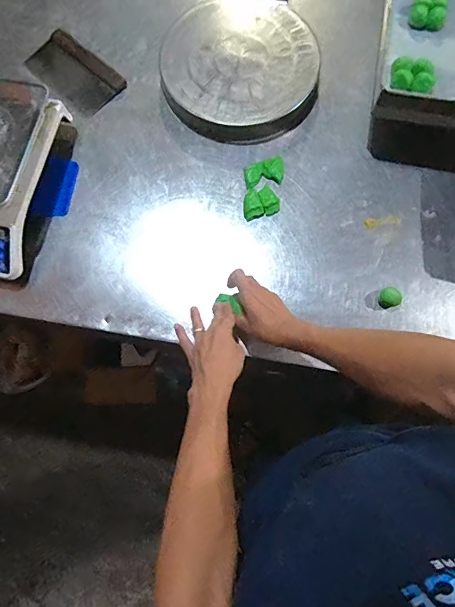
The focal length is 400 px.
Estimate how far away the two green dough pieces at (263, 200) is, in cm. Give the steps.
Opposite edges: (243, 209), (280, 200)
Physical size ≈ 7.0 cm
Size in pixels = sqrt((280 - 243)^2 + (209 - 200)^2) = 38 px
Depth = focal length * physical size / size in pixels = 400 * 7.0 / 38 = 73.7 cm
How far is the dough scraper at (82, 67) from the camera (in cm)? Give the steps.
Opposite edges: (42, 44), (108, 103)
Physical size ≈ 17.8 cm
Size in pixels = sqrt((108 - 42)^2 + (103 - 44)^2) = 89 px
Depth = focal length * physical size / size in pixels = 400 * 17.8 / 89 = 80.0 cm
